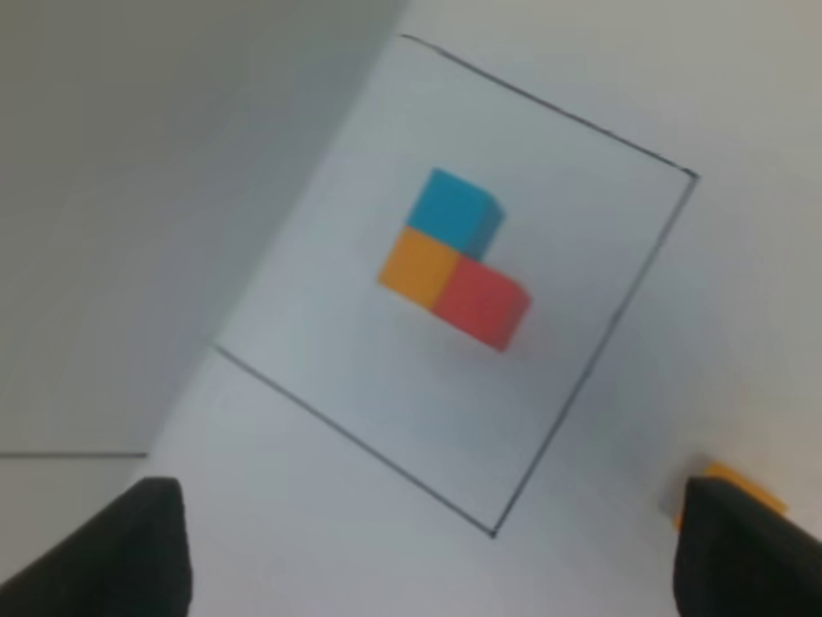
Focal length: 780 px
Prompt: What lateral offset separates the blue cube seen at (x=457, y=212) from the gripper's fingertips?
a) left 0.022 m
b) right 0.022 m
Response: b

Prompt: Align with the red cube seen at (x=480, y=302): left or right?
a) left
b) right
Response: b

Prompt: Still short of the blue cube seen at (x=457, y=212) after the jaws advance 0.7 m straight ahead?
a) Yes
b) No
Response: b

